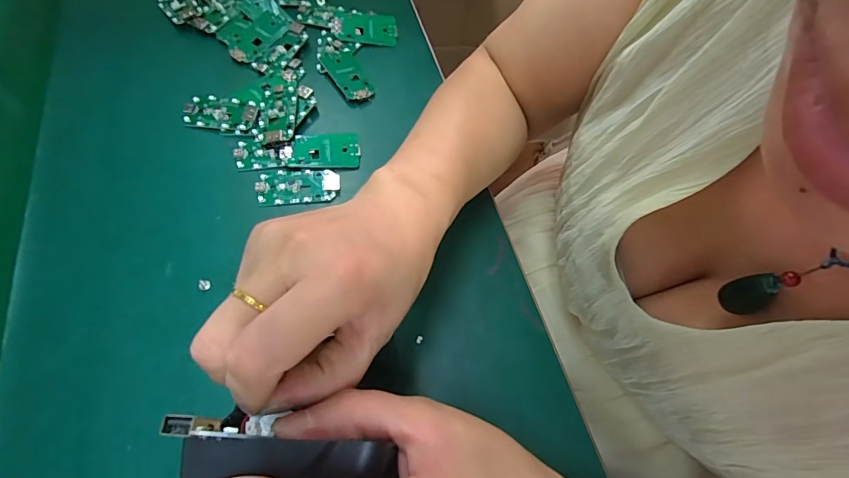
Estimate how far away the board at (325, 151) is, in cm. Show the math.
Endpoints: (279, 151), (361, 151)
True size ~ 6.8 cm
Size in the image = 361 - 279 = 82 px
Focal length ~ 410 px
Distance from the camera = focal length * true size / size in the image = 410 * 6.8 / 82 = 34.0 cm
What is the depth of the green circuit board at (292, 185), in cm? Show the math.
Endpoints: (254, 190), (340, 184)
True size ~ 6.9 cm
Size in the image = sqrt((340 - 254)**2 + (190 - 184)**2) = 86 px
Distance from the camera = focal length * true size / size in the image = 410 * 6.9 / 86 = 32.9 cm
